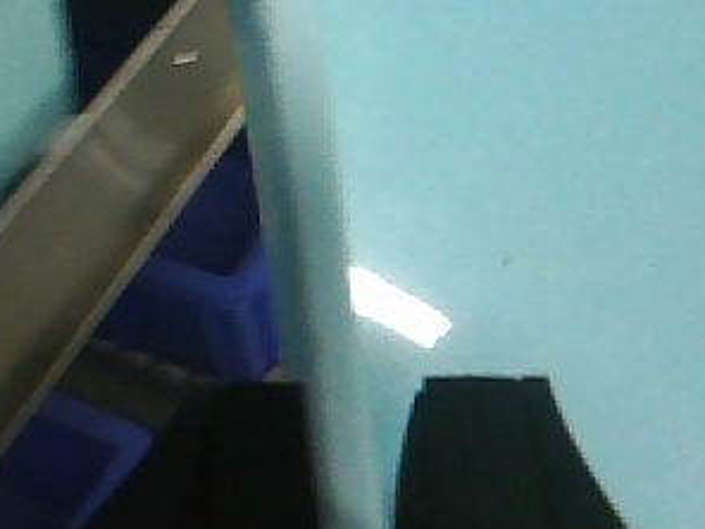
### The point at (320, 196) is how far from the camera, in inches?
Roughly 4.0 inches from the viewpoint.

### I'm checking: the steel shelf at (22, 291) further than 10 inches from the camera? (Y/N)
Y

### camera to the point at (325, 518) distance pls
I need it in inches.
Roughly 3.5 inches from the viewpoint.

